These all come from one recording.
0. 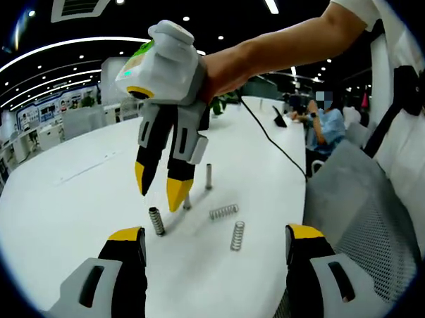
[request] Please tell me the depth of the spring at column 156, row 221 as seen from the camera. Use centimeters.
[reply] 19.3
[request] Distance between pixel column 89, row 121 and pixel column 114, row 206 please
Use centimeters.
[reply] 128.8
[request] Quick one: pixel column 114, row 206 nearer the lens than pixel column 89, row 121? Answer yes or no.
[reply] yes
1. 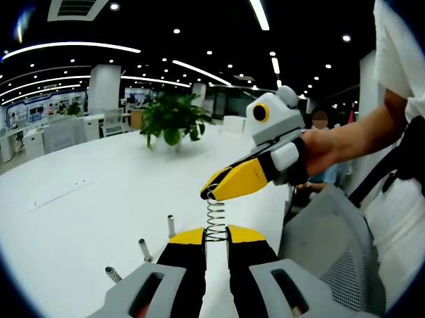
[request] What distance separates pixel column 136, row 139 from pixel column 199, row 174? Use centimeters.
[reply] 65.0
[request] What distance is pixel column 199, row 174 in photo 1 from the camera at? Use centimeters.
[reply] 56.7
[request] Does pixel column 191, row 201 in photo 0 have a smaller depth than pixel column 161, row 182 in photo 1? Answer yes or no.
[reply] yes
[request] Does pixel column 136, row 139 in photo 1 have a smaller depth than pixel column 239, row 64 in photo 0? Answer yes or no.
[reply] no
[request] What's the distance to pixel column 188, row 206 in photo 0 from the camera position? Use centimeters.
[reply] 26.8
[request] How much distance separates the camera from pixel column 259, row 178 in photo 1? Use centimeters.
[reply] 12.7
